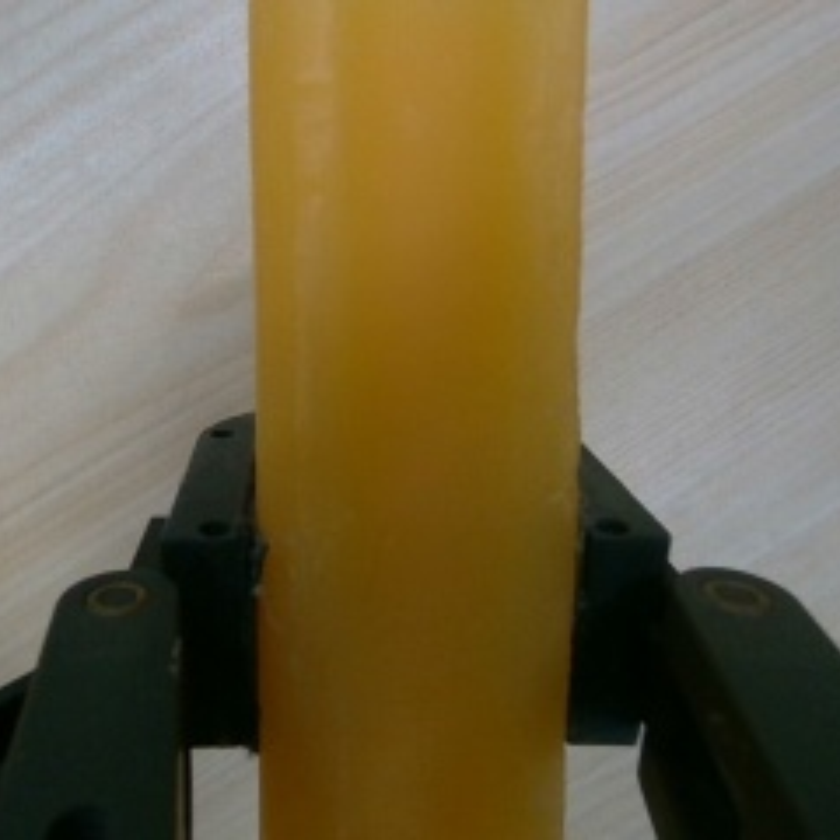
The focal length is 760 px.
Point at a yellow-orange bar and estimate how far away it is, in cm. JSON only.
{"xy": [414, 92], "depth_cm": 6.5}
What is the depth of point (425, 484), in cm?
6.9
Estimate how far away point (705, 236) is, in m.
0.183
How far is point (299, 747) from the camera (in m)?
0.076
